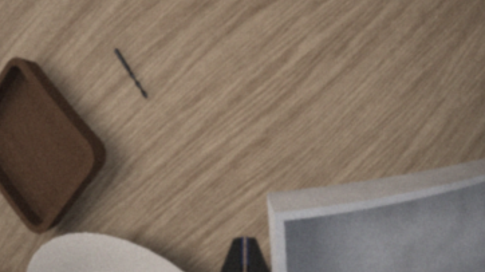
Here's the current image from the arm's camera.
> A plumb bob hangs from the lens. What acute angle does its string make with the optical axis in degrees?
3
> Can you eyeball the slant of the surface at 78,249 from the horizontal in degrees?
24
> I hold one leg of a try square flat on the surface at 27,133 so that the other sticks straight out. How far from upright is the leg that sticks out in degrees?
0
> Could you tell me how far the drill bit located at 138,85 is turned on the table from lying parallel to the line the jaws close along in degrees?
55
